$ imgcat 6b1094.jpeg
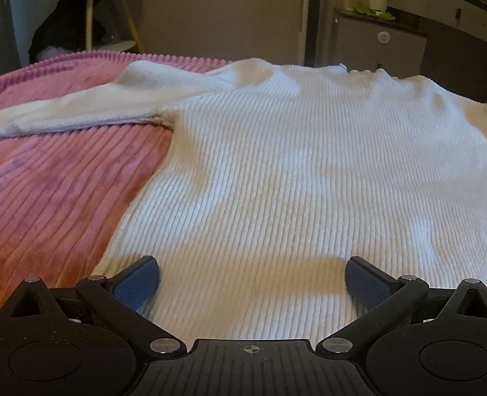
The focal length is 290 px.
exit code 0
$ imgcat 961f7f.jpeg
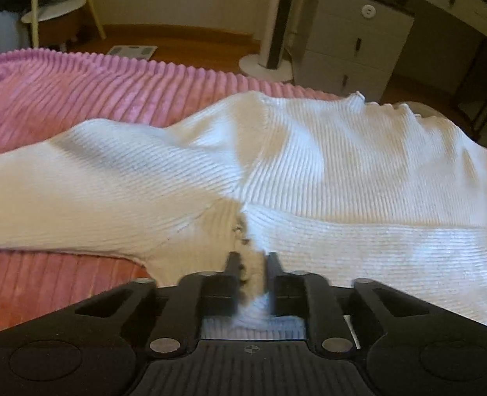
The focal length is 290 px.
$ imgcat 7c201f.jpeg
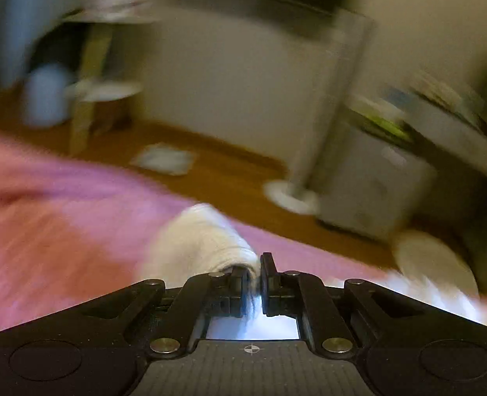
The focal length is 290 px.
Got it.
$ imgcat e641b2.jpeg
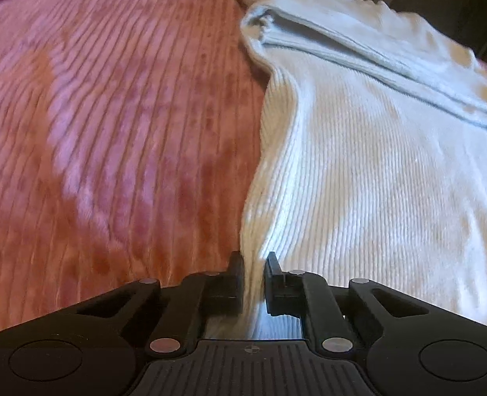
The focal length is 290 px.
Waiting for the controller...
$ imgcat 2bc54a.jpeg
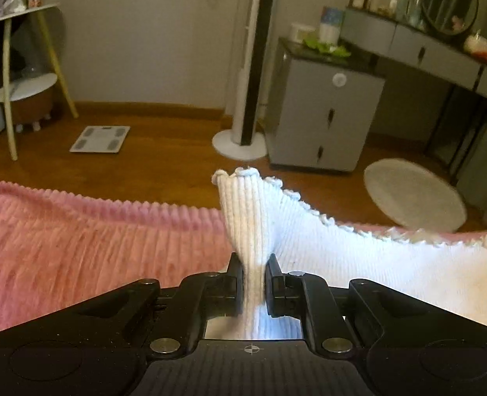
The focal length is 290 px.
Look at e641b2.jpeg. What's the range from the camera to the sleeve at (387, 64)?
Around 0.250 meters.

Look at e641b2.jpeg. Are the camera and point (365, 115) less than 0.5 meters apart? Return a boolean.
True

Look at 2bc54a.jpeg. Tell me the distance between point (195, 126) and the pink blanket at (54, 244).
Somewhere around 1.330 meters.

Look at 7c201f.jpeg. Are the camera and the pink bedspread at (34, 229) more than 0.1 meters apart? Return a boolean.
True

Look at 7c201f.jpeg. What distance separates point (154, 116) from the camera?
That's 1.712 meters.

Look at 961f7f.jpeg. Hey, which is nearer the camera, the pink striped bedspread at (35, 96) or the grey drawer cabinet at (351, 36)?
Should be the pink striped bedspread.

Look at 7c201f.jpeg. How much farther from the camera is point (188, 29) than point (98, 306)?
Something like 1.335 meters.

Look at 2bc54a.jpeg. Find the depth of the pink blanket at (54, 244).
Around 0.261 meters.

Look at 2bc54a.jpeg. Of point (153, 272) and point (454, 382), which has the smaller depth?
Point (454, 382) is nearer.

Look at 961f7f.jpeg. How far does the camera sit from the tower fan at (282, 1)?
Roughly 1.023 meters.

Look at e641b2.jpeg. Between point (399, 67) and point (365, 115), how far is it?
Approximately 0.099 meters.

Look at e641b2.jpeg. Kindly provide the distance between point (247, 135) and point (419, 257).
0.147 meters or so.

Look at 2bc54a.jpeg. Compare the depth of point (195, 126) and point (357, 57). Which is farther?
The farther one is point (195, 126).

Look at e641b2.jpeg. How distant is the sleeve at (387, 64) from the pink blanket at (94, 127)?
Roughly 0.274 meters.

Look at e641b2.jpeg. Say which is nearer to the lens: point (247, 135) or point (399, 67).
Point (247, 135) sits closer.

